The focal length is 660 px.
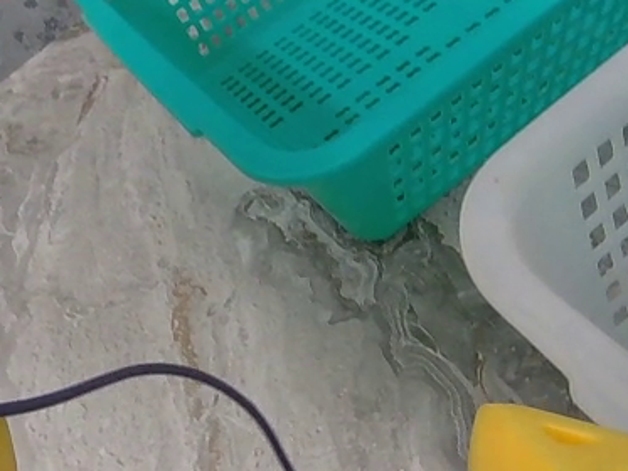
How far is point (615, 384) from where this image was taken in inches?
6.16

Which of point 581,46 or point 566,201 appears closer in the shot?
point 566,201

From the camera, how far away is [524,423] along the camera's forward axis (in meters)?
0.088

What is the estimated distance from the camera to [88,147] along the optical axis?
43.8 centimetres

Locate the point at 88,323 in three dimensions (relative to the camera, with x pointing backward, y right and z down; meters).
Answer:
(-0.348, -0.122, 0.048)

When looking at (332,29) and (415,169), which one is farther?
(332,29)

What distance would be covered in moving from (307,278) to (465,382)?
8.9cm

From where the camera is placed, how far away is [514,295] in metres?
0.176

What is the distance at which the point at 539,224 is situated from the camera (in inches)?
7.91

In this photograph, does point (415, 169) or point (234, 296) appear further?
point (234, 296)

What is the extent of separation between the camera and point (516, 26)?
0.229 meters

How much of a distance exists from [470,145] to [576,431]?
0.740ft

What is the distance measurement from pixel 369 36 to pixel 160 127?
5.78 inches

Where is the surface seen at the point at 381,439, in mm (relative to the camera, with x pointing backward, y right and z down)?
(-271, 26, 81)

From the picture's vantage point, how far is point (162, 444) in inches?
11.66

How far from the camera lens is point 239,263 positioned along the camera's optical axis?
0.342 meters

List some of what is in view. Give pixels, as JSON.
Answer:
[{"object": "dark strand", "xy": [199, 381]}]
